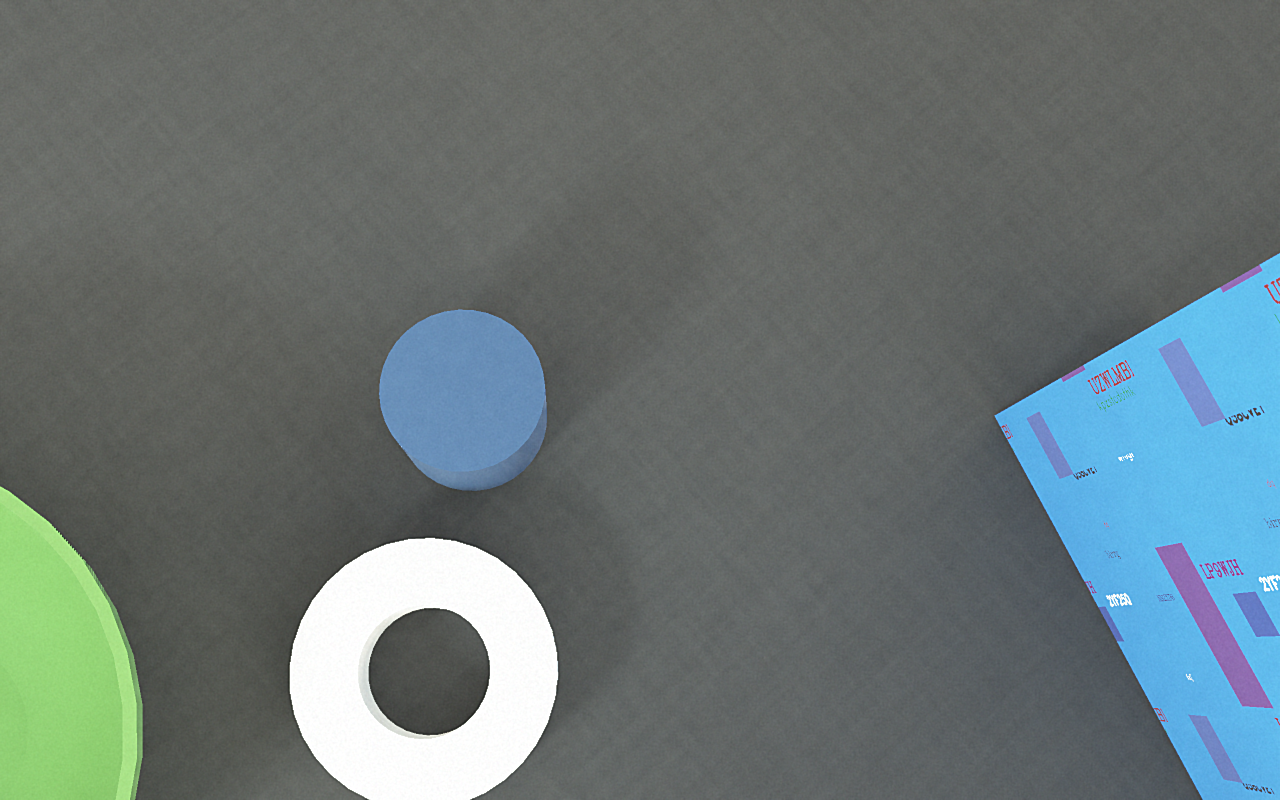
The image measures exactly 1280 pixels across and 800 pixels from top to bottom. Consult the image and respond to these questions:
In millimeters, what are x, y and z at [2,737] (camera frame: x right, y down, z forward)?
(-157, 83, 353)

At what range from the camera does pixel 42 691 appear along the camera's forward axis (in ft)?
1.164

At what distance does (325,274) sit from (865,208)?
0.147 m

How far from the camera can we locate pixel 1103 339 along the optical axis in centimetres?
39.0

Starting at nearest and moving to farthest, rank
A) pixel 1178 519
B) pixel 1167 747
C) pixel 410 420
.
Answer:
1. pixel 1178 519
2. pixel 410 420
3. pixel 1167 747

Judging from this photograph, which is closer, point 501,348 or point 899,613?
point 501,348

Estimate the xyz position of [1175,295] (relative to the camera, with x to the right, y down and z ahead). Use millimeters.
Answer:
(147, -29, 393)

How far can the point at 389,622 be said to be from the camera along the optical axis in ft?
1.188

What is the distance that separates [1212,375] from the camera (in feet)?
0.878

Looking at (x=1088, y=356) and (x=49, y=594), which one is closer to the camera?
(x=49, y=594)

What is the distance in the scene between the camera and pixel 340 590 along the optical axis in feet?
1.145

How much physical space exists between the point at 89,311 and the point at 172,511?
58mm

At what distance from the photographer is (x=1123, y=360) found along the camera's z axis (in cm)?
29.9

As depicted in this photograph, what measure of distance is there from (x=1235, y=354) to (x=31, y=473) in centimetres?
28.8

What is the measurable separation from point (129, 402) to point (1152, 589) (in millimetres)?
260

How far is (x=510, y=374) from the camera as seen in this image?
34.1 cm

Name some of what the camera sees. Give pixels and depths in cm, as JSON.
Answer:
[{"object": "cylinder", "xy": [465, 399], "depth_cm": 33.9}]

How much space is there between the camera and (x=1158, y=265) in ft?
1.294
